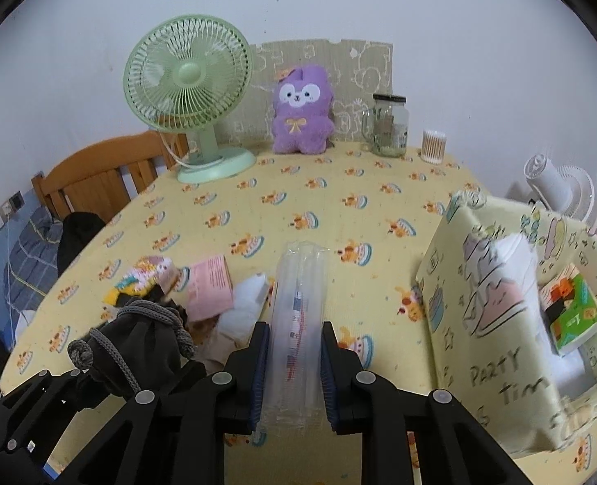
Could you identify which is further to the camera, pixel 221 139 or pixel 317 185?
pixel 221 139

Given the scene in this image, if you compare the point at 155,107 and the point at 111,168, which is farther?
the point at 111,168

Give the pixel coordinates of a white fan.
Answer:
(561,189)

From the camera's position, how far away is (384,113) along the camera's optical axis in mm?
462

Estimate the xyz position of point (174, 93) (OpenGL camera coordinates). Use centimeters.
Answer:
(-19.0, 24.0, -31.3)

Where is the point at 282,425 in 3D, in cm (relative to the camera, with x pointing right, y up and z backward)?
(-0.7, -8.3, -9.3)

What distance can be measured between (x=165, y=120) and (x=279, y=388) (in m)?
0.424

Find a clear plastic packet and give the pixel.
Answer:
(298, 308)

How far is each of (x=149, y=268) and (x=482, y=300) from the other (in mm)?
272

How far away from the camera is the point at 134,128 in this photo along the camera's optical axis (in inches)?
24.03

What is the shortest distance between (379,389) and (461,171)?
558 mm

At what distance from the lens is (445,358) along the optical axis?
125 mm

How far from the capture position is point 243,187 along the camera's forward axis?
0.412 metres

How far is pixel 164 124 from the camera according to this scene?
0.352m

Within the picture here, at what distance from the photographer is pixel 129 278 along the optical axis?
211mm

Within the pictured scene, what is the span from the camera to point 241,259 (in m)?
0.261

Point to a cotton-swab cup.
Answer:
[434,146]

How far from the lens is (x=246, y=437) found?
0.394ft

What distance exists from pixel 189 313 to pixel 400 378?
0.170 meters

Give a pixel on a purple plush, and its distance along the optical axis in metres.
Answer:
(300, 111), 0.491 metres

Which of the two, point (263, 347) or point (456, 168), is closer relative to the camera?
point (263, 347)

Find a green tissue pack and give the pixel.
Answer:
(573,312)

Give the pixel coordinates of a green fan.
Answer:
[187, 91]
